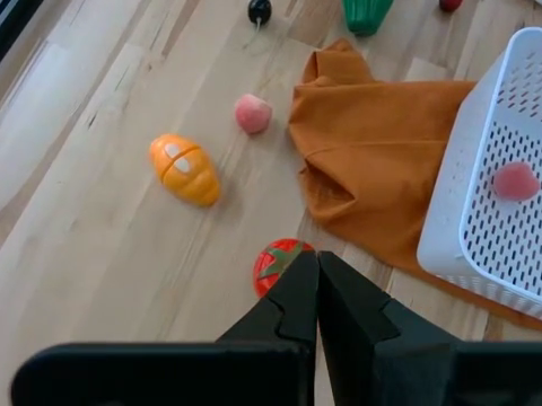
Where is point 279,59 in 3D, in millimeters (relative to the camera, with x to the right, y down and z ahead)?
(8, -140, 356)

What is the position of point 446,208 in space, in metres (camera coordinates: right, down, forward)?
(0.124, 0.004, 0.252)

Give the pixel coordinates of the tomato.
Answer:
[280, 267]

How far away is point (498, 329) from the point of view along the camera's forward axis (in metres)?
0.293

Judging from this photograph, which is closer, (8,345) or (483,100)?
(483,100)

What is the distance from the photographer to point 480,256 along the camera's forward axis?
0.979ft

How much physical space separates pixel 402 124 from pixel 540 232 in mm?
152

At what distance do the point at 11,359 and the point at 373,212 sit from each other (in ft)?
1.002

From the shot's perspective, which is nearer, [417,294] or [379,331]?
[379,331]

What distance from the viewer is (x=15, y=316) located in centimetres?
29.7

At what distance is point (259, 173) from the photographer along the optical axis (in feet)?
1.074

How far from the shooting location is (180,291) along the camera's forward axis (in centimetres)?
30.2

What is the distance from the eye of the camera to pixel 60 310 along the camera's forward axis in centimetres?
29.8

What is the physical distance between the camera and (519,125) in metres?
0.330

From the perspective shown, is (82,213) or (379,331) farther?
(82,213)

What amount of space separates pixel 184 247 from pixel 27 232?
13.1 cm

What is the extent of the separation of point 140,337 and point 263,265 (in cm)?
11.9

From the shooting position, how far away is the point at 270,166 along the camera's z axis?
0.329 metres
